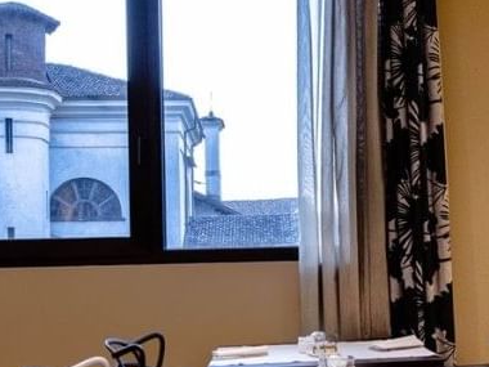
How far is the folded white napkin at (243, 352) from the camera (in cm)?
328.3
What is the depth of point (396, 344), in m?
3.50
